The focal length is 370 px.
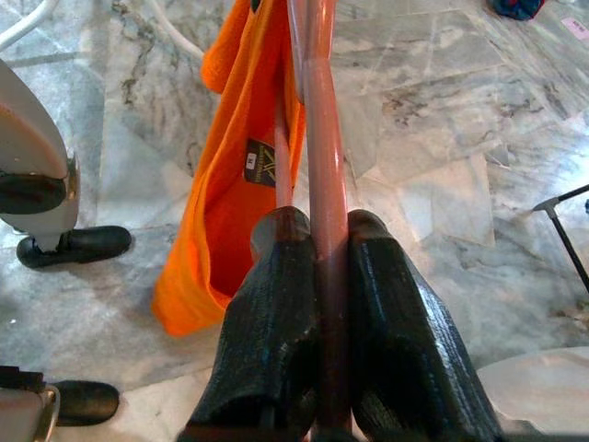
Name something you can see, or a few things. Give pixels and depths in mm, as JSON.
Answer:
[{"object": "pink bar", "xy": [322, 230], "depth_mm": 78}]

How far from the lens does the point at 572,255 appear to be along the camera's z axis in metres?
1.038

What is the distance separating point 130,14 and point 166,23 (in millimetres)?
93

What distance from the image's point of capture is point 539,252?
1.056 metres

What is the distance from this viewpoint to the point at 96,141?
0.815 m

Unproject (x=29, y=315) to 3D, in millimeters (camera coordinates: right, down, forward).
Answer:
(-458, 170, 643)

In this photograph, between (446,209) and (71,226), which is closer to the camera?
(71,226)

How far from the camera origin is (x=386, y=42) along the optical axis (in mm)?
1245

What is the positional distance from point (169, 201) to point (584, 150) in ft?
4.635

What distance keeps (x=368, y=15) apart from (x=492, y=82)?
0.505 meters

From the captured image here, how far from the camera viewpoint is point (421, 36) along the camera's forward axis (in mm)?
1319

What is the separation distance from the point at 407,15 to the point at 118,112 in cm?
107.3

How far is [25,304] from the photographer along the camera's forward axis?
0.647 meters

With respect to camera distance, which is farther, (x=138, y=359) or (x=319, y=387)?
(x=138, y=359)

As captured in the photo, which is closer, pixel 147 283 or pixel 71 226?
pixel 71 226

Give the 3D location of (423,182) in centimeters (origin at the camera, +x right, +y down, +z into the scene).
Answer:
(36.1, -9.6, 103.7)

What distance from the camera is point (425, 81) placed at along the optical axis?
1.220 meters

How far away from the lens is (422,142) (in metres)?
1.100
